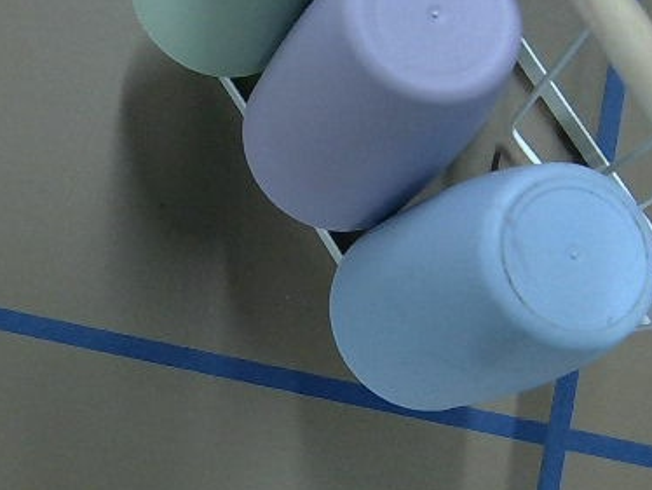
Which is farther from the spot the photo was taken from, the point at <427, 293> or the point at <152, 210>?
The point at <152, 210>.
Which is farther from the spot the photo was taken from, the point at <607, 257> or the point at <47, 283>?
The point at <47, 283>.
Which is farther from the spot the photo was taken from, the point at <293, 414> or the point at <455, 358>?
The point at <293, 414>.
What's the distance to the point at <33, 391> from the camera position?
Roughly 352 mm.
